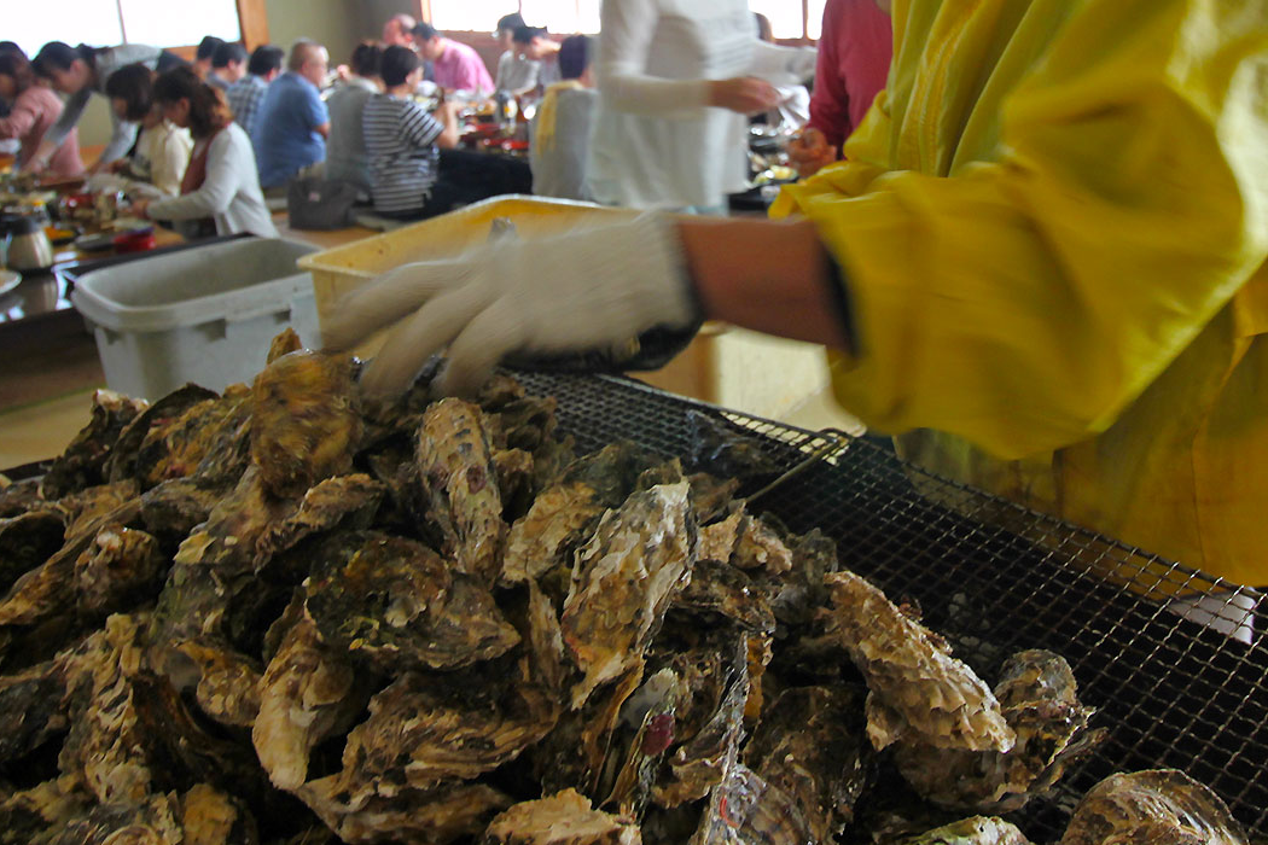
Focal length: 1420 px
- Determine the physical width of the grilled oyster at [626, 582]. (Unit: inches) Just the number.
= 2.2
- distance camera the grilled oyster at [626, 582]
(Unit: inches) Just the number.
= 30.6
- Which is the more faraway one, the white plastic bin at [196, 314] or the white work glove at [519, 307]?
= white plastic bin
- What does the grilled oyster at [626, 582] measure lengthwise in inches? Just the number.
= 5.3
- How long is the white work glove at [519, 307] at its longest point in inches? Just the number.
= 9.3
